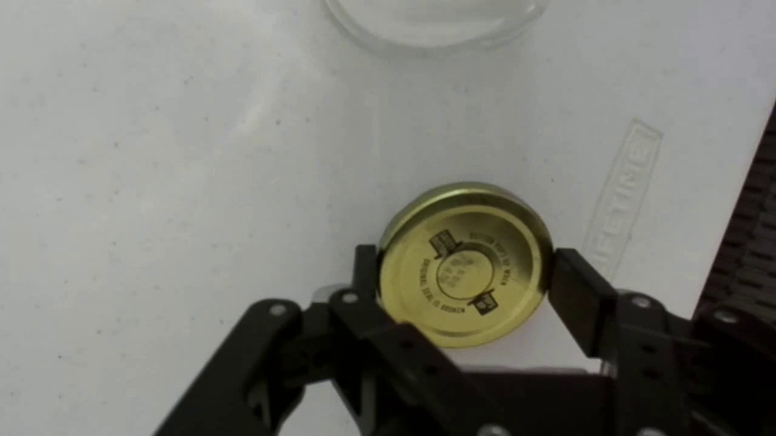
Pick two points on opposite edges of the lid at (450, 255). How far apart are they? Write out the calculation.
Real size ≈ 6.7 cm
Edges: (393, 219), (535, 309)
Size in pixels = √((535 - 393)² + (309 - 219)²) = 168 px
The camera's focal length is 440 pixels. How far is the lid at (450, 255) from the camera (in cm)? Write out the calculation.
Depth = focal length × real size / size in pixels = 440 × 6.7 / 168 = 17.5 cm
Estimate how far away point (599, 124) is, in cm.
17.9
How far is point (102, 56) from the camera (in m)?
0.155
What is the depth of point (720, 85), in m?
0.182
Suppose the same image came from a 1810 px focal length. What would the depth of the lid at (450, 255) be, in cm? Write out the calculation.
Depth = focal length × real size / size in pixels = 1810 × 6.7 / 168 = 72.2 cm
